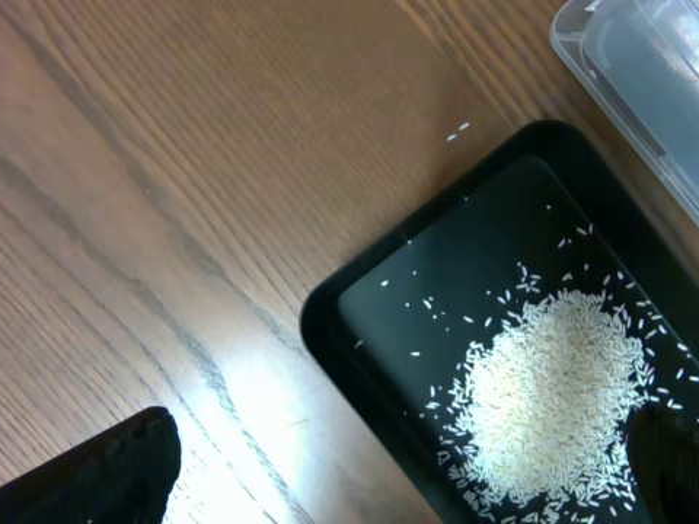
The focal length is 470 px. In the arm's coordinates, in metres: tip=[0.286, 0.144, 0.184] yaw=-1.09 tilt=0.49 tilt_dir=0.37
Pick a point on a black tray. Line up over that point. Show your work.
Black tray: pixel (543, 189)
Spot straight below the gripper: (378, 329)
Error right in the picture ≈ 0.100 m
Error up in the picture ≈ 0.086 m
Picture right, in the arm's axes = (cos(yaw), sin(yaw)) = (cos(-1.09), sin(-1.09)) = (0.462, -0.887)
Picture up, in the arm's axes = (-sin(yaw), cos(yaw)) = (0.887, 0.462)
Move = error right × picture right + error up × picture up = 0.100 × (0.462, -0.887) + 0.086 × (0.887, 0.462) = (0.122, -0.049) m
Goal = tip + move = (0.286, 0.144) + (0.122, -0.049) = (0.408, 0.095) m
Length of the move = √(0.122² + (-0.049)²) = 0.131 m
Lined up before the move (within 0.02 m)? 0.131 ≥ 0.02, so no
